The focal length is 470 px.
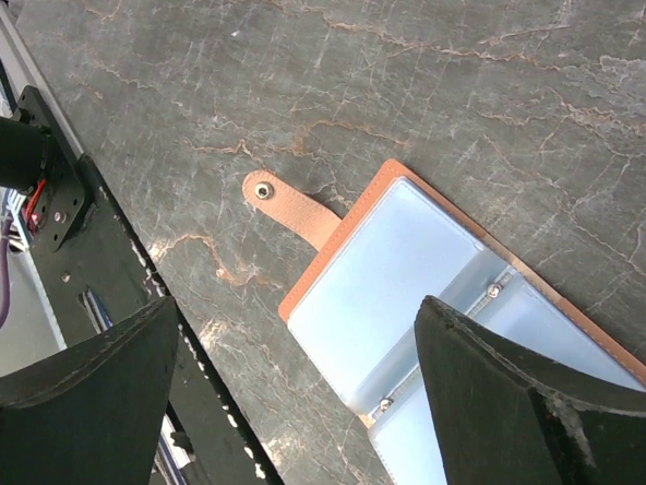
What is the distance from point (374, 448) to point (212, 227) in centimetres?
17.1

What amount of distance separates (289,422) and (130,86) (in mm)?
297

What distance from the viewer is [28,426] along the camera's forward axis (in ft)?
0.21

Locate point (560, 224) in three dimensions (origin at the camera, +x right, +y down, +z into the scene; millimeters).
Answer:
(95, -7, 192)

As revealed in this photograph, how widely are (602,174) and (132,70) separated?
35.2cm

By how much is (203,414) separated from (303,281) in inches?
4.47

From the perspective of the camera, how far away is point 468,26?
22.5cm

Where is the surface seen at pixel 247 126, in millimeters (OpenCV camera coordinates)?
(-49, -74, 300)

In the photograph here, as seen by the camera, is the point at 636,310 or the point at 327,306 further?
the point at 327,306

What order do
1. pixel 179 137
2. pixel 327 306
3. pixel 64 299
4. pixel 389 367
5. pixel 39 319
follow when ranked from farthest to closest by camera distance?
pixel 39 319, pixel 64 299, pixel 179 137, pixel 327 306, pixel 389 367

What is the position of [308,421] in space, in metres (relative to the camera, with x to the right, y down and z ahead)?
(-0.008, 0.094, 0.245)

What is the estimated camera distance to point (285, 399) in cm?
25.6

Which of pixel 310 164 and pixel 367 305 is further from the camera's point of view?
pixel 310 164

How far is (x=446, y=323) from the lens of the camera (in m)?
0.12

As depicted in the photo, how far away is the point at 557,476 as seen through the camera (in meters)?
0.07

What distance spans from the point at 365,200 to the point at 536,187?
3.01 inches

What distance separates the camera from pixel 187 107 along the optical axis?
33.8 centimetres

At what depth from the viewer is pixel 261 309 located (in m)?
0.27

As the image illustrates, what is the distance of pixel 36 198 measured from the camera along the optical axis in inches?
16.48

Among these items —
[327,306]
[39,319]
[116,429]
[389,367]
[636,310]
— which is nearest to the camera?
[116,429]

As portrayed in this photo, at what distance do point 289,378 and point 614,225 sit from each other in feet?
0.55

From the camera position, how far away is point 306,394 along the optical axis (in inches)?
9.77

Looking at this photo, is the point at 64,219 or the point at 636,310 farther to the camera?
the point at 64,219
